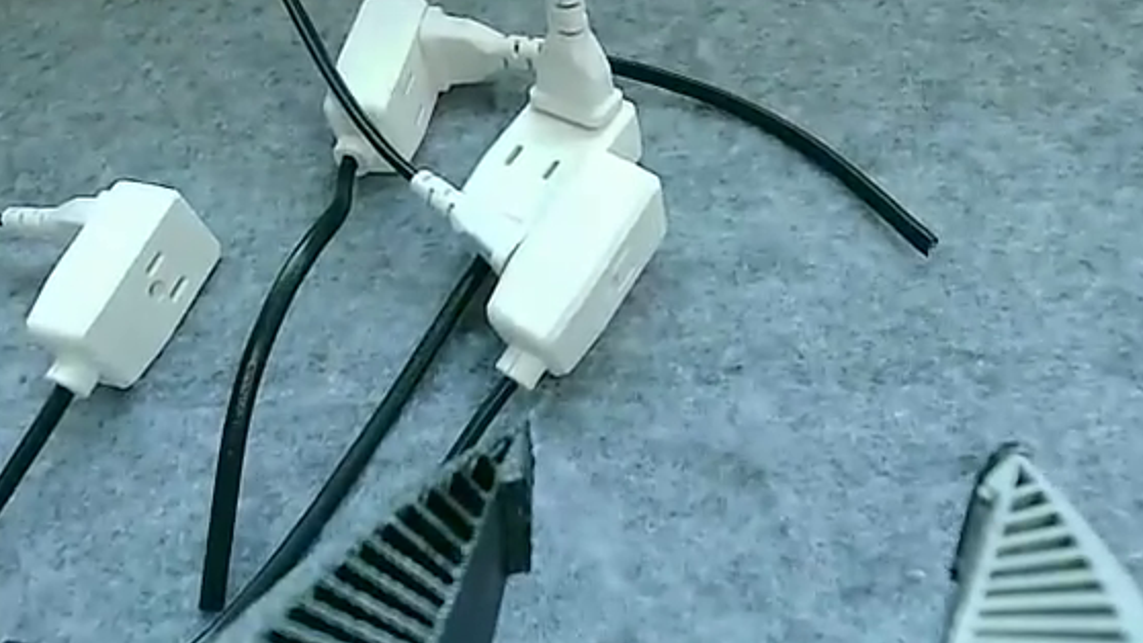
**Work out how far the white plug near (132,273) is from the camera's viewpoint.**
~22.7 cm

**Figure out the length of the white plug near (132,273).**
~5.5 cm

